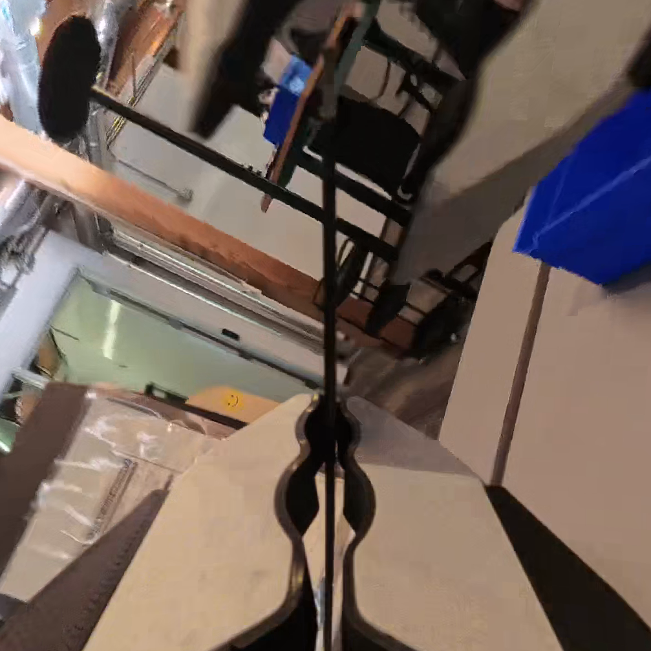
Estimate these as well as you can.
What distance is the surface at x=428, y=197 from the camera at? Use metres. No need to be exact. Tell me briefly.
About 0.11 meters from the camera.
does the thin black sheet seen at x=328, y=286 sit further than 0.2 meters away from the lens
No
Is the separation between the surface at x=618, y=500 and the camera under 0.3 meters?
No
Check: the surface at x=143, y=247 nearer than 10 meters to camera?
Yes
